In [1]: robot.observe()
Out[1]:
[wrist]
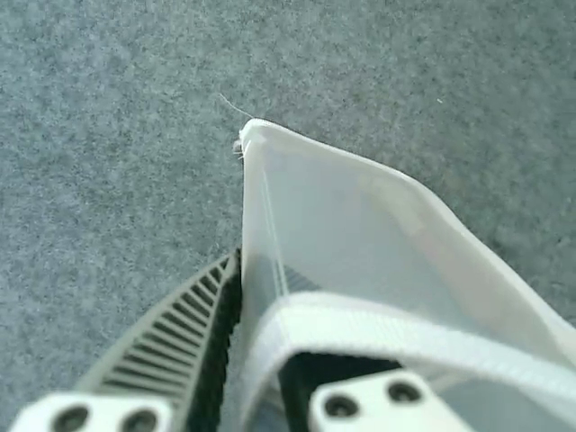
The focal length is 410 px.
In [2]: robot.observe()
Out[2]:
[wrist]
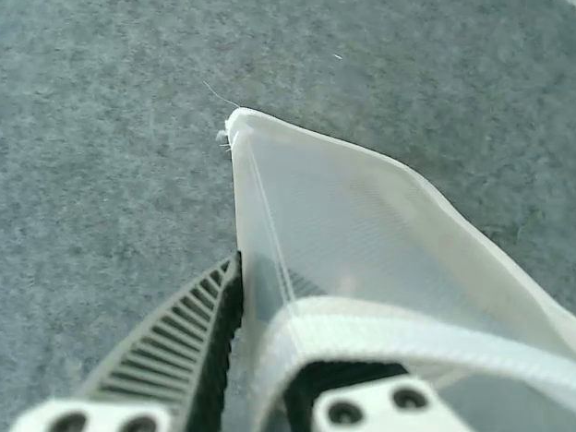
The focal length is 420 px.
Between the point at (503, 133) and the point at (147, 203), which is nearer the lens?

point at (147, 203)

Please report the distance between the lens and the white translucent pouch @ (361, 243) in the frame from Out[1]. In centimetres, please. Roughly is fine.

27

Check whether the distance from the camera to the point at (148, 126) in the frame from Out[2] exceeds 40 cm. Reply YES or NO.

NO.

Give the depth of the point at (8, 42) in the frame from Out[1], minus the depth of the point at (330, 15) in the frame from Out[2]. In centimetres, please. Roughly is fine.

-4

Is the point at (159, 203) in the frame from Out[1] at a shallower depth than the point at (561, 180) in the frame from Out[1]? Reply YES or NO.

YES.

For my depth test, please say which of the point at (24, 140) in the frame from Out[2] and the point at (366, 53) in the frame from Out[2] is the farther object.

point at (366, 53) in the frame from Out[2]

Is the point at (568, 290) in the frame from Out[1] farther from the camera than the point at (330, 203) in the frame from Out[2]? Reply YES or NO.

YES.

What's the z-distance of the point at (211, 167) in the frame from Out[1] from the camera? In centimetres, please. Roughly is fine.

27

